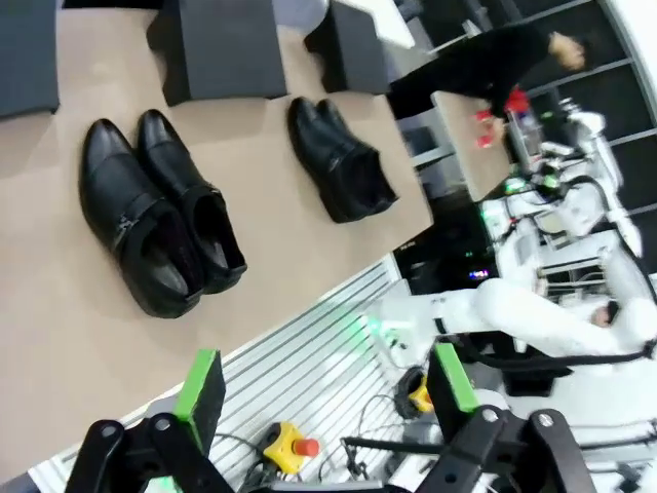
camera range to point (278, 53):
608 mm
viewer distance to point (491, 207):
1824 mm
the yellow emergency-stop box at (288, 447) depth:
629 mm
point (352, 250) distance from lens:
766 mm
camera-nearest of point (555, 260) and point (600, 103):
point (555, 260)
